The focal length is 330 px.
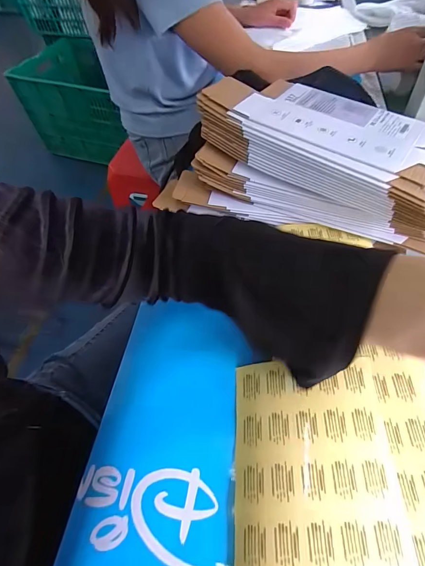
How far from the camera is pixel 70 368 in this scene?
534mm

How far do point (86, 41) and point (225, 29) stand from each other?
1661 mm

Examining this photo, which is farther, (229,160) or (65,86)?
(65,86)

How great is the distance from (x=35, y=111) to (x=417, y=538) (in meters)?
2.043

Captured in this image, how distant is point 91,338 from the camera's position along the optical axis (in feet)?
1.881

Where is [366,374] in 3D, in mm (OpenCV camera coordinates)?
(138, 80, 280)

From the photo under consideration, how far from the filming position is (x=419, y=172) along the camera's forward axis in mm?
300

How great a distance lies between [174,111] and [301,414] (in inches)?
28.86

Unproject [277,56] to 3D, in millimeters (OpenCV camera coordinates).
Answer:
(126, -420, 579)

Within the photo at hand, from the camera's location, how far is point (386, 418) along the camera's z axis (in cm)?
26.1

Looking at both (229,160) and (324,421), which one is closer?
(324,421)

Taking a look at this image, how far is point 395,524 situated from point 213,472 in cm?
13.7

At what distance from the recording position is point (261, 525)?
9.51 inches

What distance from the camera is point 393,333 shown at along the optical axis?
0.171 meters

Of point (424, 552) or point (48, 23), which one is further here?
point (48, 23)

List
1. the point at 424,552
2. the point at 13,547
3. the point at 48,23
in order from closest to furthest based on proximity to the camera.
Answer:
the point at 424,552
the point at 13,547
the point at 48,23

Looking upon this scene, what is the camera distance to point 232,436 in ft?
0.949

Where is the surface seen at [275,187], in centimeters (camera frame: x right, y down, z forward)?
(7.8, -11.3, 37.7)

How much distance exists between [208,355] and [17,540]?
0.709 feet

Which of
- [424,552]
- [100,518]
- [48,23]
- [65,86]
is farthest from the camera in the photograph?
[48,23]

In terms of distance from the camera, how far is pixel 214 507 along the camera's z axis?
0.264m

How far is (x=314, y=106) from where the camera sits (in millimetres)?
382

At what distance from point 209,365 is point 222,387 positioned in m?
0.024
